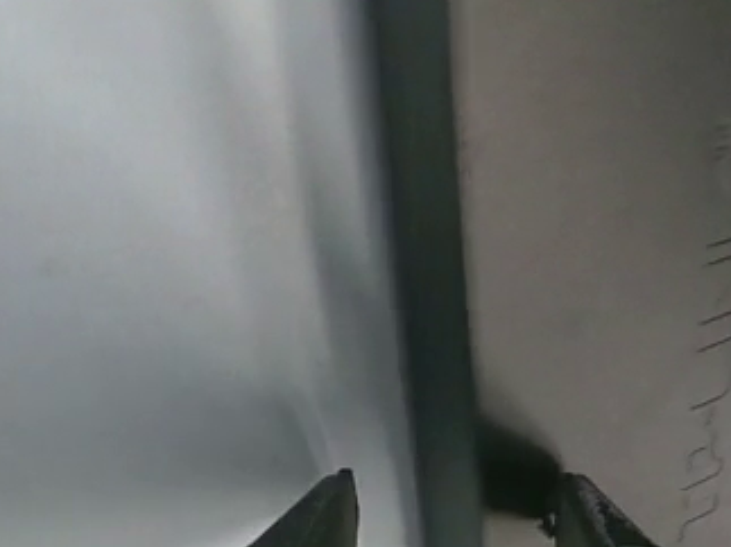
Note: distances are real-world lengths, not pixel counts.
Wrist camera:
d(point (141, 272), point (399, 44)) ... 44mm.
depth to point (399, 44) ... 115mm.
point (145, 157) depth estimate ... 115mm.
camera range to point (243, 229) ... 125mm.
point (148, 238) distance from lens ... 119mm.
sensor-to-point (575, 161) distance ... 115mm.
